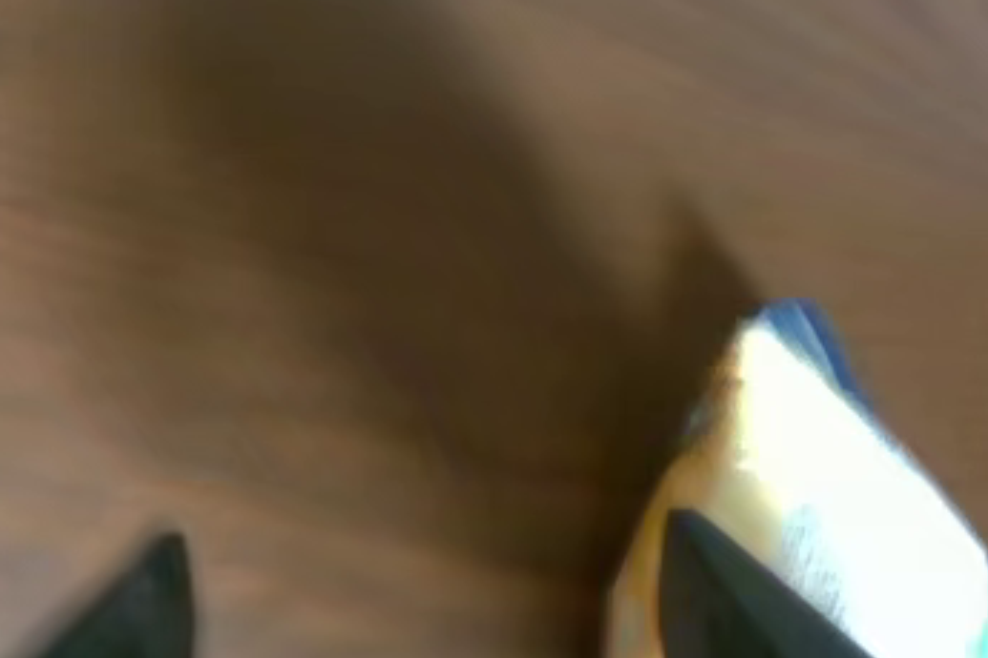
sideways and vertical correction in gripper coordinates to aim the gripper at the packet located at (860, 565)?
Right: 12.4 cm, then down: 11.1 cm.

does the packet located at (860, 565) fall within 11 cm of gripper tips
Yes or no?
No.

